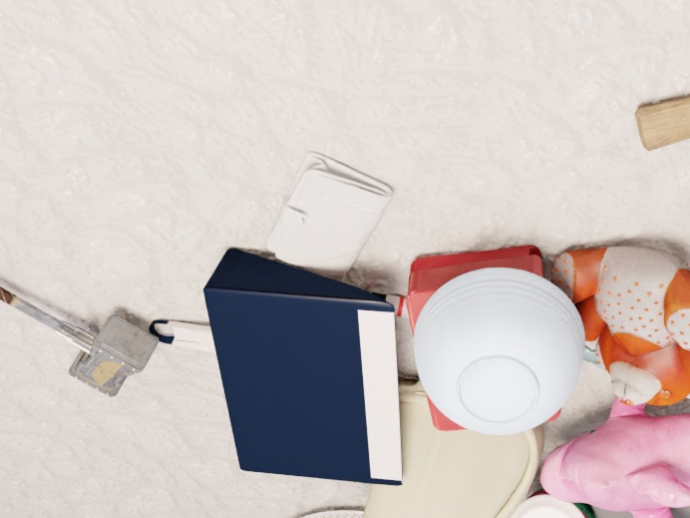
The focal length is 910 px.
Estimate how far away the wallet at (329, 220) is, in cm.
80.2
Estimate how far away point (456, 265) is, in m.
0.800
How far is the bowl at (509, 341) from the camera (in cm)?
76.2
